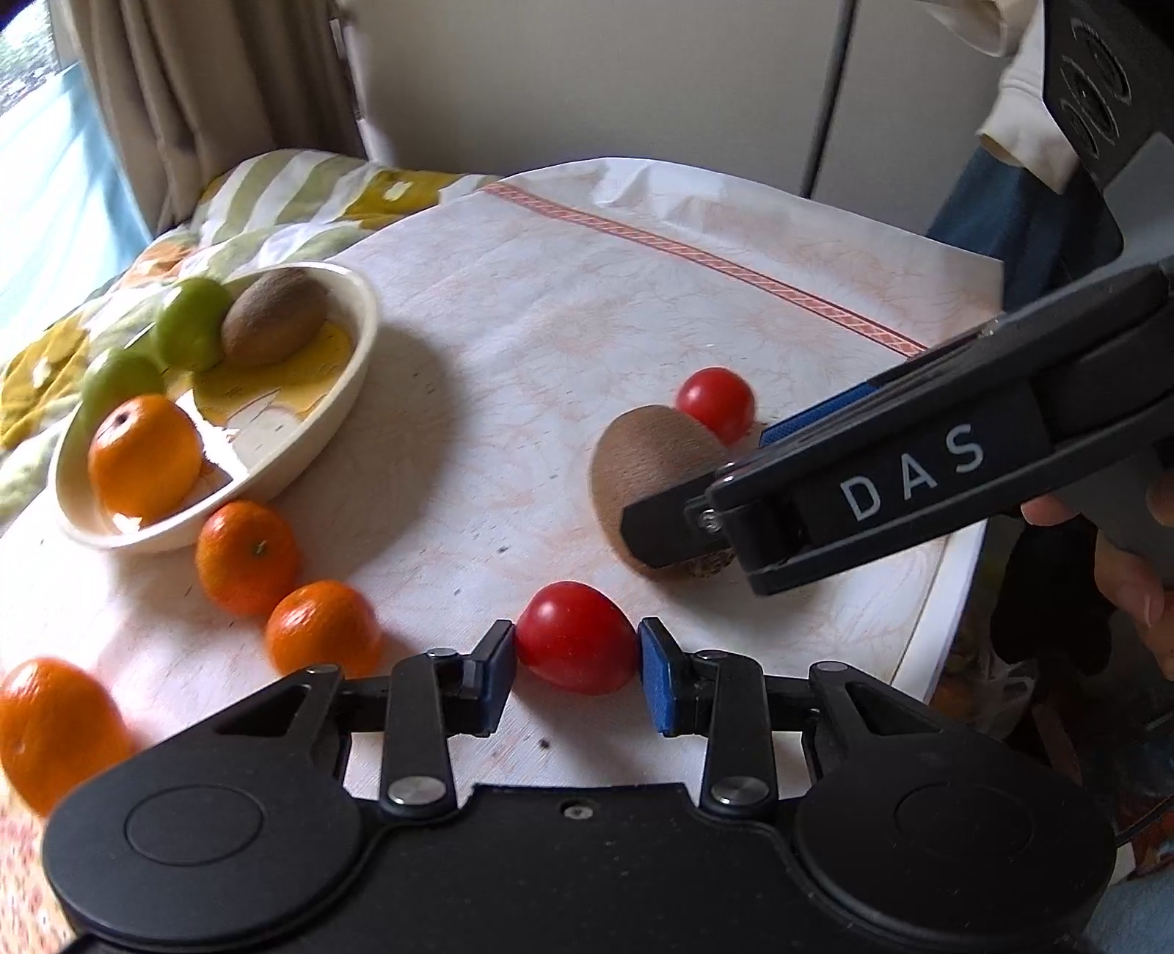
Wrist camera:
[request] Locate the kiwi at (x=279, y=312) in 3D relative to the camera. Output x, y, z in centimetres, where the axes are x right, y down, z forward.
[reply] (-14.7, -9.7, 22.8)
